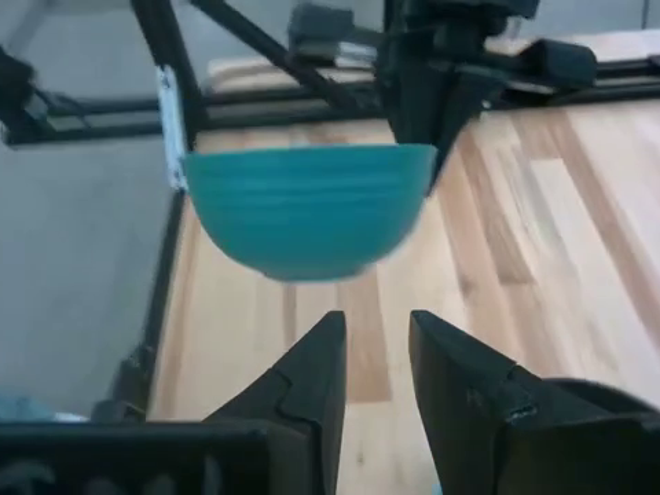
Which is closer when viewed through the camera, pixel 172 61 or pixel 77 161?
pixel 172 61

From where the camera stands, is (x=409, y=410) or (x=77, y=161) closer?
(x=409, y=410)

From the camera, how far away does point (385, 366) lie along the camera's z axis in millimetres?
436

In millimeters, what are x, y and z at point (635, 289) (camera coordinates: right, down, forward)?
(327, 45, 469)

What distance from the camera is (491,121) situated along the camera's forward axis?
63.2 centimetres

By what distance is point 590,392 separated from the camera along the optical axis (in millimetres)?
273

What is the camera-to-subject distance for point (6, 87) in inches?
22.44

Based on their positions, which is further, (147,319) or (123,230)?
(123,230)

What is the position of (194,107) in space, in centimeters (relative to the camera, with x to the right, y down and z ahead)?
(-18.7, -19.3, 61.9)

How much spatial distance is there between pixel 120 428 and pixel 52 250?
181.8 centimetres

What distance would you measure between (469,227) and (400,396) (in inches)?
8.67

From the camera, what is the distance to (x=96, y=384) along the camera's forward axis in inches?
50.78

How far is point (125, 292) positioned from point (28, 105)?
37.61 inches

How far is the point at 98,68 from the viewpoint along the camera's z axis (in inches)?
85.37

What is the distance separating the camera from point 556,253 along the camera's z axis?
19.71 inches

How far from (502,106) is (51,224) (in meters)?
1.624

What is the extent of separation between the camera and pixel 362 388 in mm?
425

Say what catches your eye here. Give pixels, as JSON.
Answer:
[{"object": "teal-green bowl", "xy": [304, 206]}]
